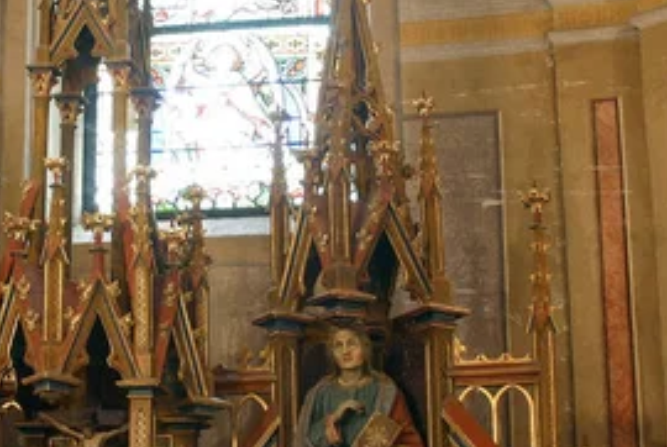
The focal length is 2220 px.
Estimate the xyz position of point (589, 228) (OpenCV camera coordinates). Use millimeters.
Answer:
(1458, 29, 12752)

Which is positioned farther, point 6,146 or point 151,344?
point 6,146

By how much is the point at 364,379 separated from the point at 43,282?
171 centimetres

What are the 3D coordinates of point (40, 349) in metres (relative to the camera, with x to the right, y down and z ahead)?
(-1.45, 0.63, 10.95)

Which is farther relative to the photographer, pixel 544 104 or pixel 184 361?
pixel 544 104

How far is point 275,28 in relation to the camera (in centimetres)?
1409

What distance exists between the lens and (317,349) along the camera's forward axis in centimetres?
1173

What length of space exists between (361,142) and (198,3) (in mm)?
2907

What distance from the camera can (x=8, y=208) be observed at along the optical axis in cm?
1359

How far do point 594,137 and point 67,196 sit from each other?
10.8 ft

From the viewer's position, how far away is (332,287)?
11.3m

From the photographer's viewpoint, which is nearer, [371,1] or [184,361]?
[184,361]

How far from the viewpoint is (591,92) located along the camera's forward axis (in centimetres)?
1298

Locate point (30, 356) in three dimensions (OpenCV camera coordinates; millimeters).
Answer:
(-1508, 665, 10979)

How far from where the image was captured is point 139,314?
10942 millimetres

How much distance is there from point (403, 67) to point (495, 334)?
1767 millimetres

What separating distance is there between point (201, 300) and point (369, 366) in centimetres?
93

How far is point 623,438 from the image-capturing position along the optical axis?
12.3 m

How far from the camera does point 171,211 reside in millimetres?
13292

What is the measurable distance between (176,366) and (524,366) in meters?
1.77

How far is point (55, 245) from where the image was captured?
1104cm
